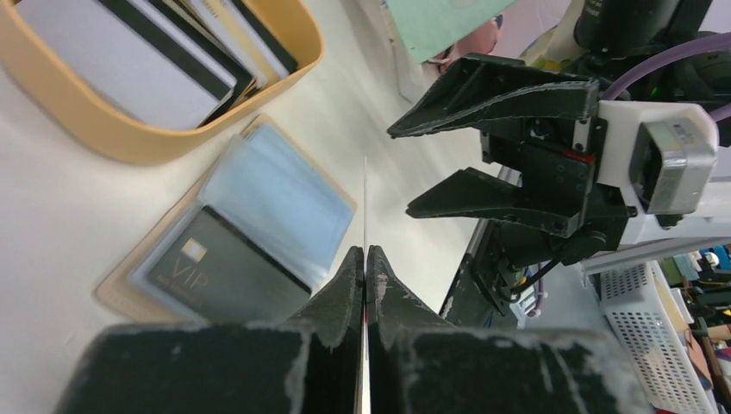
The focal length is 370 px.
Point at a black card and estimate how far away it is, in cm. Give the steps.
Location: (219, 275)
Edges: (203, 317), (259, 247)
Apparent span = √((259 - 203)² + (317 - 247)²) = 90 px
True span ≈ 5.0 cm
Depth = focal length · true span / apparent span = 370 · 5.0 / 90 = 20.6 cm
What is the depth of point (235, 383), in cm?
3.0
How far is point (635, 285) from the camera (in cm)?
71.1
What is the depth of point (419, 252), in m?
0.36
